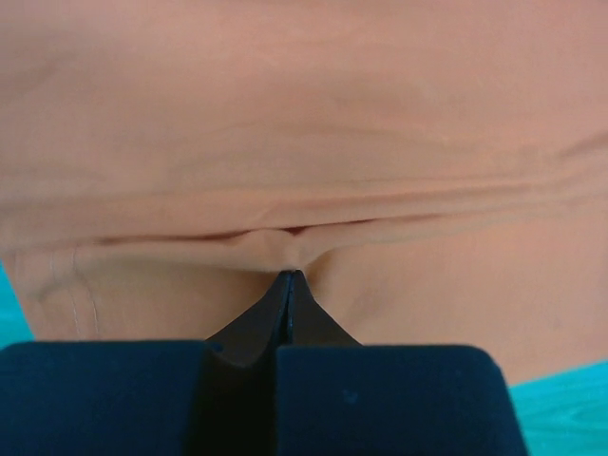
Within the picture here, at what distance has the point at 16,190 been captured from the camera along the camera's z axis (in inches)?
4.84

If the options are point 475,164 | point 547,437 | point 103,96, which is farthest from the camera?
point 547,437

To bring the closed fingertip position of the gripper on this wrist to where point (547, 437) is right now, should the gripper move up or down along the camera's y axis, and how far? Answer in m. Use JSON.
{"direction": "down", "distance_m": 0.101}

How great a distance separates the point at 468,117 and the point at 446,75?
19 mm

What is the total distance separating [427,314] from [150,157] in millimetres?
134

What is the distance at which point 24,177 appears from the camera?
0.123m

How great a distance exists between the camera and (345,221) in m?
0.151

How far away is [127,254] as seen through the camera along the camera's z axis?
136 mm

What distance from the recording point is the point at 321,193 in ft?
0.475

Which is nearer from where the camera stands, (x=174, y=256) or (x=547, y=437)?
(x=174, y=256)

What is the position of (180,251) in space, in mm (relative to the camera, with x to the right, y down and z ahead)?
(-47, 7, 139)

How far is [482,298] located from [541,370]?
0.204 feet

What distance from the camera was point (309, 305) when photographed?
106 mm

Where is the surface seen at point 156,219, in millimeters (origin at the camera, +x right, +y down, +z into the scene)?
(-55, -5, 136)

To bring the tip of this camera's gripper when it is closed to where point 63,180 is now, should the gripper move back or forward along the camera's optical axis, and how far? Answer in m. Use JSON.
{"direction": "back", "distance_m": 0.023}

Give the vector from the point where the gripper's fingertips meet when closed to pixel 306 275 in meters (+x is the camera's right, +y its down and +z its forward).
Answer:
(0.006, -0.001, 0.007)

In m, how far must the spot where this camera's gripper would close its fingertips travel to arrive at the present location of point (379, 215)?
0.044

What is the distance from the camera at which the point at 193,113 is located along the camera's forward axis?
0.130m

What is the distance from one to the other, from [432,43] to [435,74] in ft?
0.037

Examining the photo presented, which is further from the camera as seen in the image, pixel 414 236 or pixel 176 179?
pixel 414 236

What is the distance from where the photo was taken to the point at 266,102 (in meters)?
0.134

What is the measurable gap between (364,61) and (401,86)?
17mm

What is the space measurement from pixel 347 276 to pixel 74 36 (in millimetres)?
129

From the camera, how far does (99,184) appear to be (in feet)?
0.422

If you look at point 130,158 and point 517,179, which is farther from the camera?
point 517,179

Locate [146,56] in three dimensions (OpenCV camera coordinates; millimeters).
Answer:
(-53, -58, 122)

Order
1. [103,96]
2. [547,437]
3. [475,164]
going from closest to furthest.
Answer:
[103,96] → [475,164] → [547,437]
